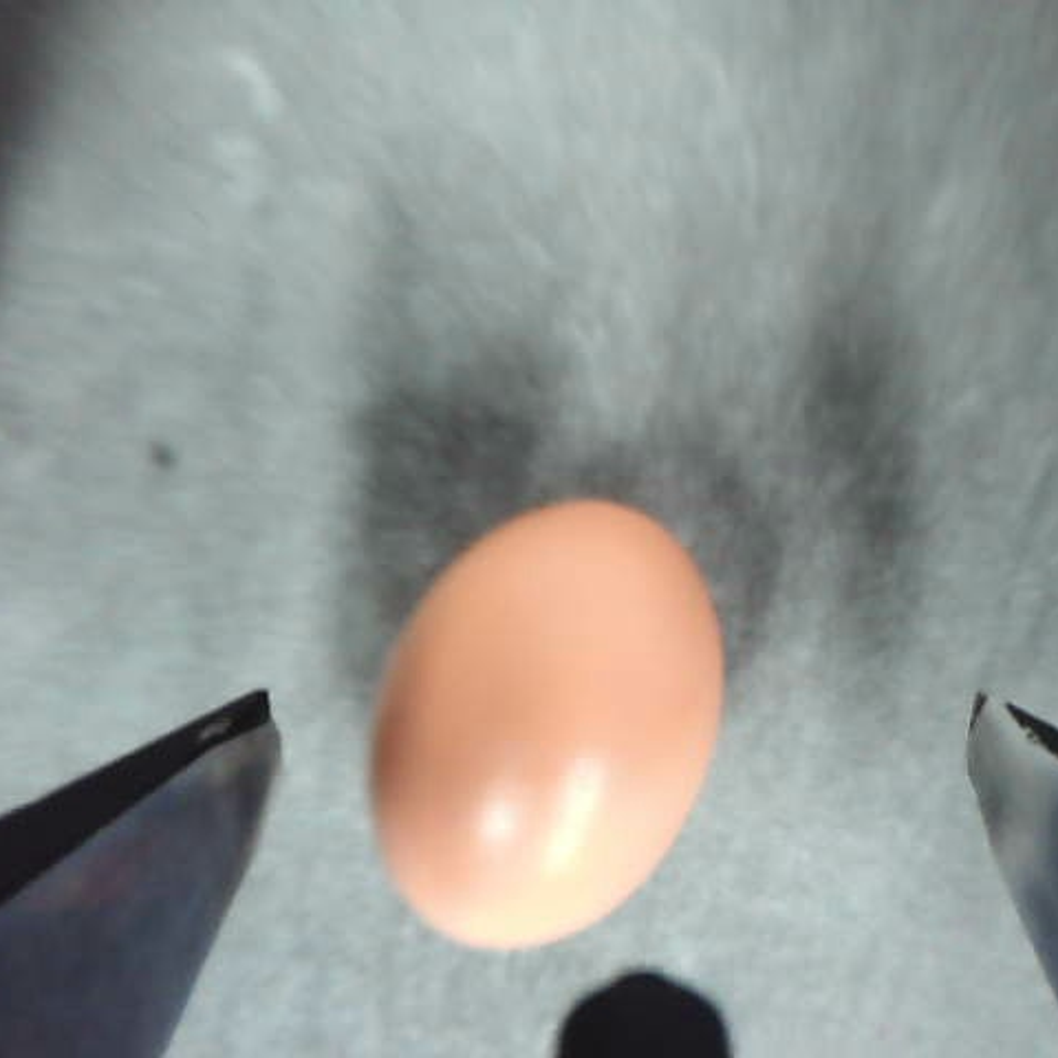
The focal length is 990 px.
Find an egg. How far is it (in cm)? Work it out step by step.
Pixel: (549, 719)
Opposite edges: (471, 946), (618, 505)
Size in the image = sqrt((618 - 471)^2 + (946 - 505)^2) = 465 px
Real size ≈ 5.8 cm
Depth = focal length * real size / size in the image = 990 * 5.8 / 465 = 12.3 cm
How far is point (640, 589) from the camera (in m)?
0.123
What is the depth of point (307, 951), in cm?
16.0
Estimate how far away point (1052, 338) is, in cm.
14.4
